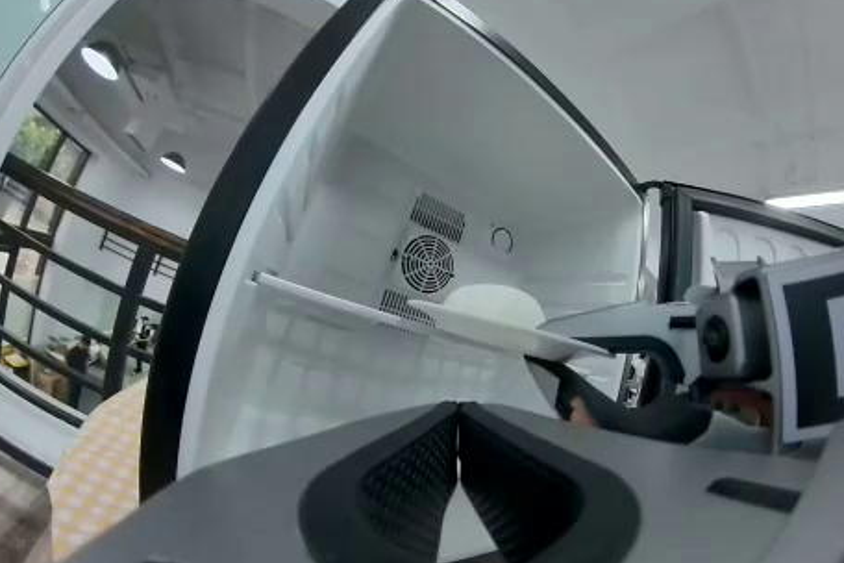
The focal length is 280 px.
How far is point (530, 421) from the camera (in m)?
0.088
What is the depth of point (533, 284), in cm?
43.5
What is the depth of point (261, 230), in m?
0.120
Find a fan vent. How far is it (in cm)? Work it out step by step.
Location: (426, 262)
Endpoints: (402, 264), (452, 264)
Apparent span = 452 − 402 = 50 px
True span ≈ 7.3 cm
Depth = focal length × true span / apparent span = 280 × 7.3 / 50 = 40.9 cm
